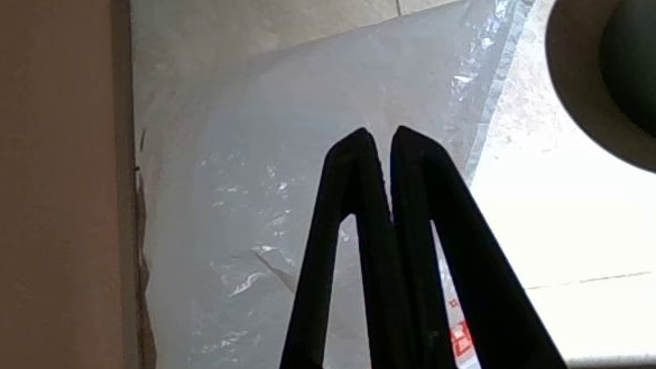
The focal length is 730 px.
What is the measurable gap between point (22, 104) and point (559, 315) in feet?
1.719

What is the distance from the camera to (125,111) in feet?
2.400

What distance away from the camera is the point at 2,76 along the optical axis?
1.351 feet

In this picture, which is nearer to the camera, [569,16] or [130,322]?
[130,322]

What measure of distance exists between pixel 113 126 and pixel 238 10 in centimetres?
23.7

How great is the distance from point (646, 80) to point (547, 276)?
21.4 cm

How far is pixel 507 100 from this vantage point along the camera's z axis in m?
0.802

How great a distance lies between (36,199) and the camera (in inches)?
17.31

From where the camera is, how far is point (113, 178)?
2.111 ft

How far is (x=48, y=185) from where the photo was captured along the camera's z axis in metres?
0.463

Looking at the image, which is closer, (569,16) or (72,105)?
(72,105)

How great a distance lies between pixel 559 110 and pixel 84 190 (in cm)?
50.4

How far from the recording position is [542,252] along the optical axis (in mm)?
737

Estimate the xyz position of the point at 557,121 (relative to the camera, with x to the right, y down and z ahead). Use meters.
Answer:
(0.243, -0.066, 0.790)

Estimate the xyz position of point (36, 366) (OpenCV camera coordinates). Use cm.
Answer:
(-16.2, 10.0, 40.1)

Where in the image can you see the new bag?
(321, 143)

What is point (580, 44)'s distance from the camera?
0.834 metres

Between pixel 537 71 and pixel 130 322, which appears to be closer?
pixel 130 322
